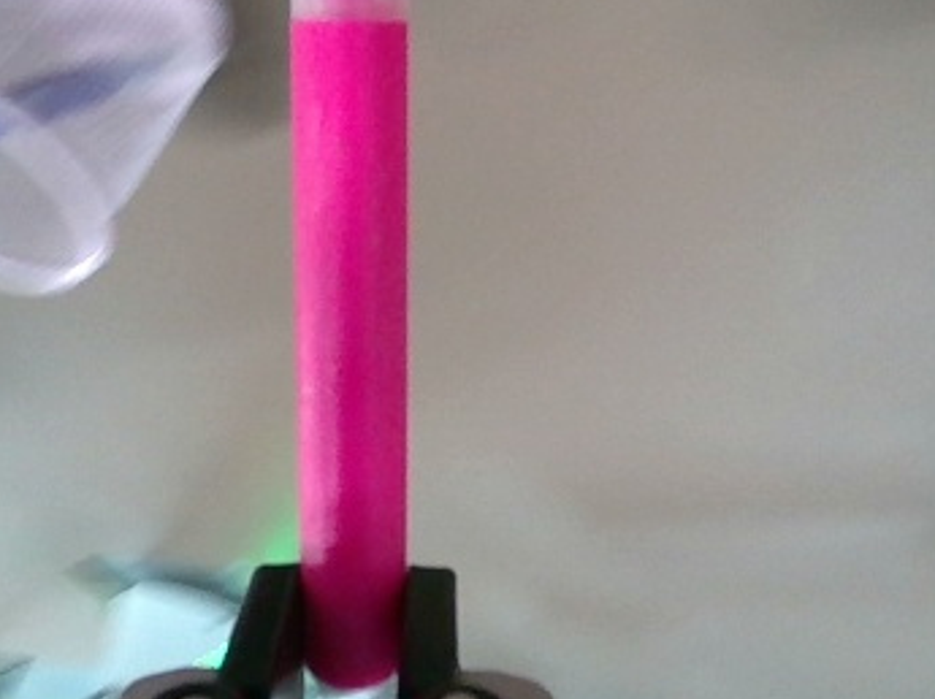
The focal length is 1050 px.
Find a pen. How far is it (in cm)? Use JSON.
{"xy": [353, 274], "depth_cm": 13.4}
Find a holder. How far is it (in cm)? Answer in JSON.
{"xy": [71, 1], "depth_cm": 31.6}
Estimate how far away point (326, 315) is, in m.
0.135
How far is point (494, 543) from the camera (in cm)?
59.6
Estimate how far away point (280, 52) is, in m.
0.363
